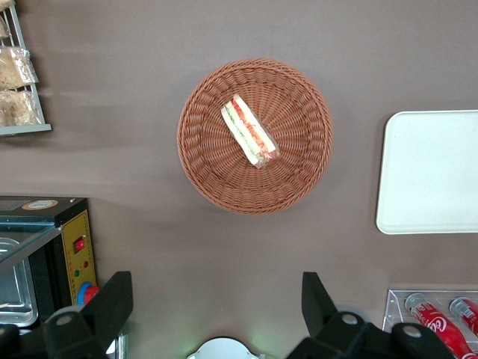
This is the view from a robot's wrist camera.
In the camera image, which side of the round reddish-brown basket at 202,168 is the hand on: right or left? right
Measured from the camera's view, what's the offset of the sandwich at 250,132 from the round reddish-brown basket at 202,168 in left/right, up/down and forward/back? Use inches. 3.7 inches right; 2.2 inches up; 3.7 inches back
